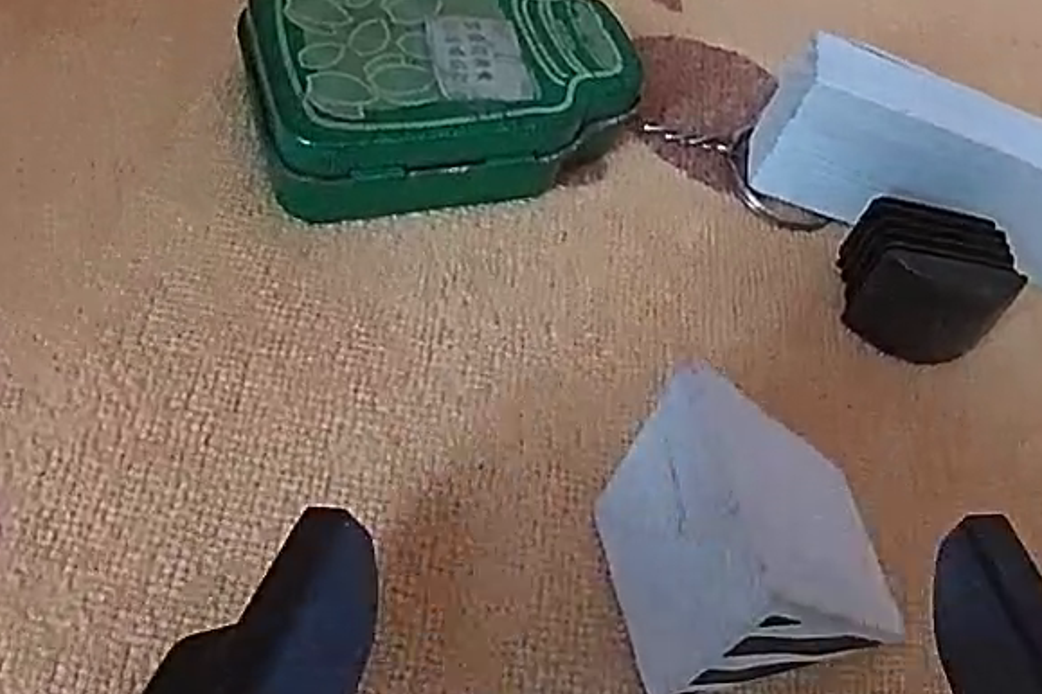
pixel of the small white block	(735,570)
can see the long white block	Yes
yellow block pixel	Not in this picture
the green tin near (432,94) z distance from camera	16.8 centimetres
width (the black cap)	3.0 centimetres
